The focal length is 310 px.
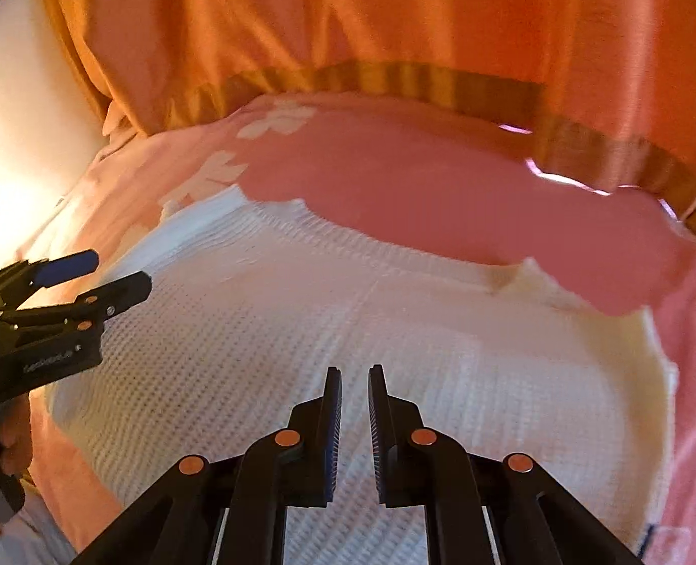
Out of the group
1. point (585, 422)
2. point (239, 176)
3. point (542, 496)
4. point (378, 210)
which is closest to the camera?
point (542, 496)

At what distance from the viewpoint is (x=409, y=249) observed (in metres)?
0.226

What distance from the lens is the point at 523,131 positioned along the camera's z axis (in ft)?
0.973

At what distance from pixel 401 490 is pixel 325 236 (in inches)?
7.51

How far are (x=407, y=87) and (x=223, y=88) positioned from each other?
0.267m

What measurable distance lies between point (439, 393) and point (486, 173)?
222 mm

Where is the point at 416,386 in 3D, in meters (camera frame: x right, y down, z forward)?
(0.036, 0.054, 0.152)

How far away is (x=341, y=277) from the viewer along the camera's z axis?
0.201 metres

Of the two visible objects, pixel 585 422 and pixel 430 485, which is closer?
pixel 430 485

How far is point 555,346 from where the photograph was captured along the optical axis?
16.2 centimetres

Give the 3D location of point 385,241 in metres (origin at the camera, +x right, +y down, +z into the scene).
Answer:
(0.029, -0.031, 0.234)

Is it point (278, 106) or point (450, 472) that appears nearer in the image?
point (450, 472)

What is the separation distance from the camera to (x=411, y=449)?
0.235ft

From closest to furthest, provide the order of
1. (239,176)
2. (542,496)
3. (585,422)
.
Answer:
(542,496), (585,422), (239,176)

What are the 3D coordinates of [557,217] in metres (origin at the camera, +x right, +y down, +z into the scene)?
(0.187, -0.061, 0.229)

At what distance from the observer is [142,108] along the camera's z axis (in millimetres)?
358

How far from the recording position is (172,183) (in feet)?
1.179

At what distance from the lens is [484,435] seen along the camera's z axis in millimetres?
136

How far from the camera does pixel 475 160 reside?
0.284 m

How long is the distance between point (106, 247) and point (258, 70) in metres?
0.316

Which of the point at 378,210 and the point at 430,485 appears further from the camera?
the point at 378,210

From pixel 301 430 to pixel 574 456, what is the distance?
15.9 centimetres

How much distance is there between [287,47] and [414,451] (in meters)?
0.444
